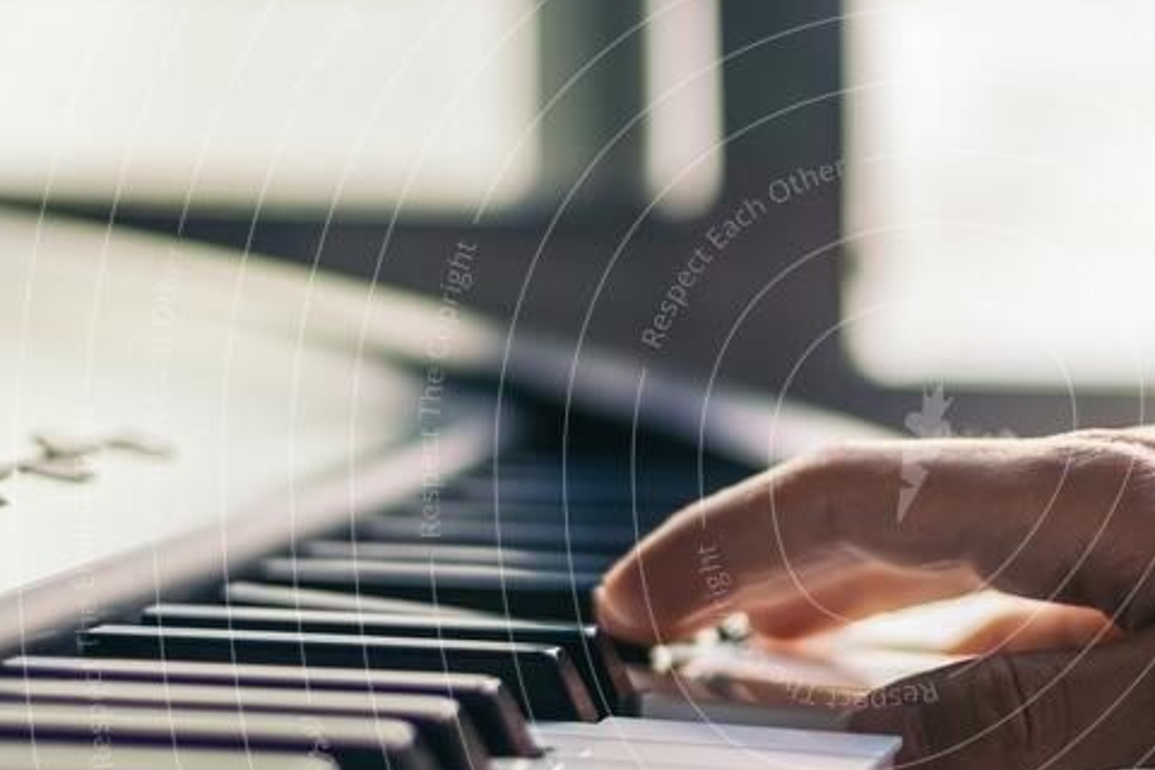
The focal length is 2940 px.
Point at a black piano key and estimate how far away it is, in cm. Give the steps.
Pixel: (277, 677)
Endpoints: (13, 658), (523, 715)
Span in pixels = sqrt((523 - 13)^2 + (715 - 658)^2) = 513 px
Physical span ≈ 8.0 cm
Depth = focal length * physical span / span in pixels = 2940 * 8.0 / 513 = 45.8 cm
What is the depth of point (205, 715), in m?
0.444
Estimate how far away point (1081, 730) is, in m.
0.487
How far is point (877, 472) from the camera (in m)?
0.498
